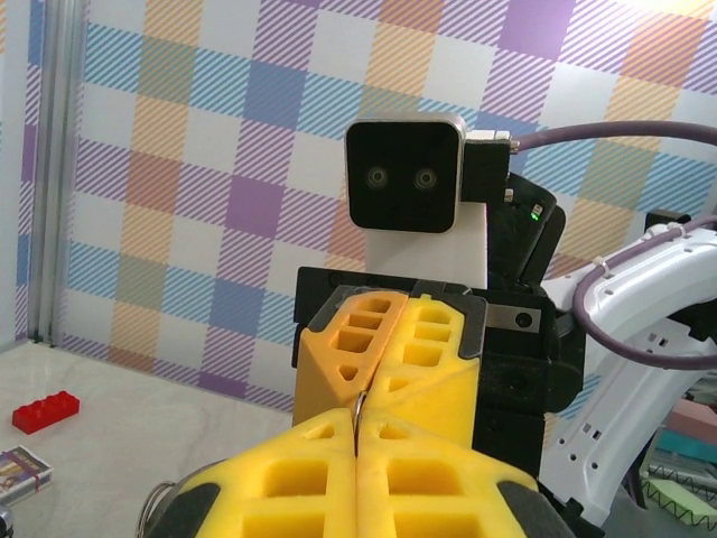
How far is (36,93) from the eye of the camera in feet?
2.201

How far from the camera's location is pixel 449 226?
169 millimetres

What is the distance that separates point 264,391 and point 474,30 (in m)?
0.666

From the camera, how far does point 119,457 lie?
0.523 meters

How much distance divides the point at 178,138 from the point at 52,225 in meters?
0.262

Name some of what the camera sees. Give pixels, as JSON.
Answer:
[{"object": "keyring", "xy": [356, 413]}]

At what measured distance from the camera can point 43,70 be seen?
0.669 meters

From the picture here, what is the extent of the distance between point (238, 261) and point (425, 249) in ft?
1.975

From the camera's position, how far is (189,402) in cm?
66.0

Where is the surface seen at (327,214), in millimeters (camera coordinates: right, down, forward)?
(-39, -89, 707)

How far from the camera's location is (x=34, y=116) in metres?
0.676

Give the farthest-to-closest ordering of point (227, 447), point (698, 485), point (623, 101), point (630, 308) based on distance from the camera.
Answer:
point (698, 485) > point (623, 101) > point (227, 447) > point (630, 308)

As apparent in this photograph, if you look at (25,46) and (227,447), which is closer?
(227,447)

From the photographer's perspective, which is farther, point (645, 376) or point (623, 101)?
point (623, 101)

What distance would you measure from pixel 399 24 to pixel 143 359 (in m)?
0.703

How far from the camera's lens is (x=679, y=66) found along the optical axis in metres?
0.607

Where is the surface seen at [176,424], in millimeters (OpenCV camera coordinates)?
(-244, 213, 606)

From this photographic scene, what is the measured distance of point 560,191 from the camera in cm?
66.0
